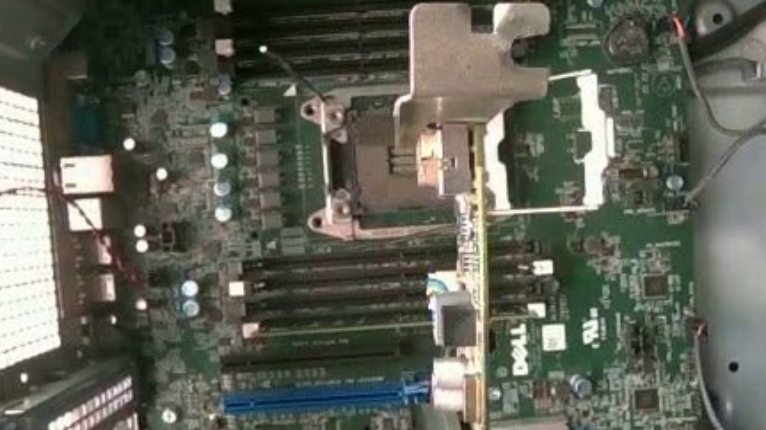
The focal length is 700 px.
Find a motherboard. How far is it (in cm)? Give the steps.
Location: (290, 238)
Opposite edges: (133, 270), (690, 244)
Apparent span = √((690 − 133)² + (270 − 244)²) = 558 px
Physical span ≈ 28.2 cm
Distance from the camera = focal length × physical span ÷ apparent span = 700 × 28.2 ÷ 558 = 35.4 cm
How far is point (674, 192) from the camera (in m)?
0.355
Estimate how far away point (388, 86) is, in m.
0.350
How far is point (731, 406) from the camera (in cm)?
37.6
